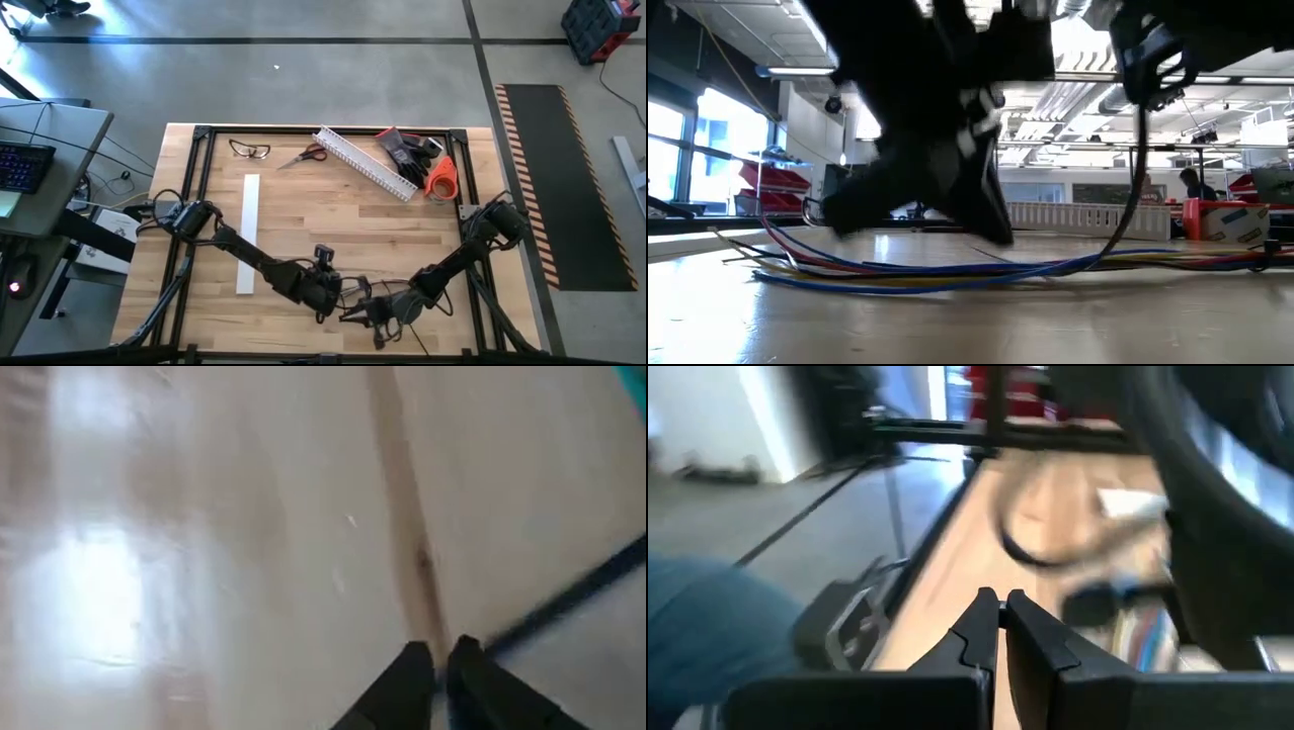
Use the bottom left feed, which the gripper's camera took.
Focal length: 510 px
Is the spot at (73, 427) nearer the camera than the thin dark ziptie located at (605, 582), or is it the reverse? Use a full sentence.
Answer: Between the thin dark ziptie located at (605, 582) and the spot at (73, 427), the nearer to the camera turns out to be the thin dark ziptie located at (605, 582).
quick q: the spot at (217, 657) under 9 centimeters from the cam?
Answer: No
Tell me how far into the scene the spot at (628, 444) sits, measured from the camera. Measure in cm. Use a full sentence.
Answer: Relative to the camera, the spot at (628, 444) sits at a depth of 9.7 centimeters.
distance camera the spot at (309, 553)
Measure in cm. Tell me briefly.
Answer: The spot at (309, 553) is at a depth of 14.5 centimeters.
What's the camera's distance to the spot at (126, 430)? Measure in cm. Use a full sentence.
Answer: The distance from the camera to the spot at (126, 430) comes out to 21.2 centimeters.
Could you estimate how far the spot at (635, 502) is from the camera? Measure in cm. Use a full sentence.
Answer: Looking through the camera, the spot at (635, 502) is about 9.4 centimeters away.
